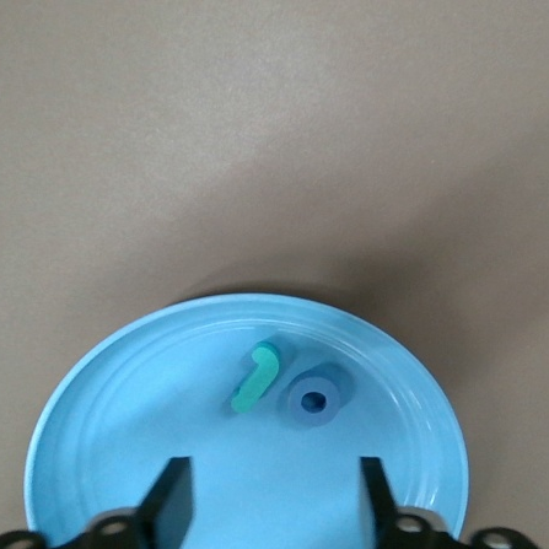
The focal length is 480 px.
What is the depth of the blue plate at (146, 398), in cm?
20.6
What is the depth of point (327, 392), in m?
0.211
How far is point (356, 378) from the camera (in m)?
0.214
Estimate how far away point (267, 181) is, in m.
0.201
